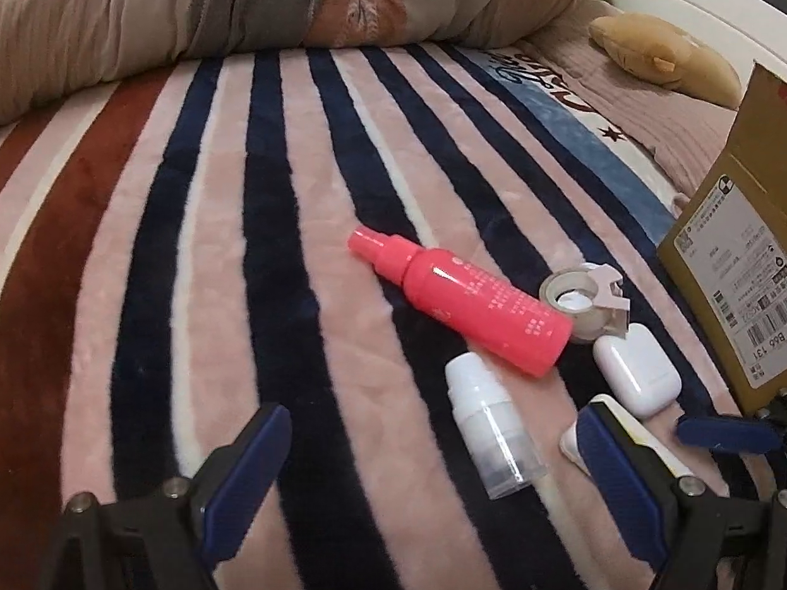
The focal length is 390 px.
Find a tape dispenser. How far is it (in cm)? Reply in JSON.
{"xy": [588, 300], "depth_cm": 19.4}
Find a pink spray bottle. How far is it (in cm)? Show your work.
Pixel: (467, 300)
Edges: (439, 321), (473, 265)
Size in the image = √((473 - 439)² + (321 - 265)²) = 66 px
Real size ≈ 3.1 cm
Depth = focal length · real size / size in the image = 390 · 3.1 / 66 = 18.3 cm
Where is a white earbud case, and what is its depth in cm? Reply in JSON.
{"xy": [634, 373], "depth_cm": 17.6}
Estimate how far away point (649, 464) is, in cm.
7.6
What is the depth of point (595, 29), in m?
0.455
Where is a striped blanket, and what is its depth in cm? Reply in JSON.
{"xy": [246, 250], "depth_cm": 18.9}
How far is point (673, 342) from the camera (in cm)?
21.9
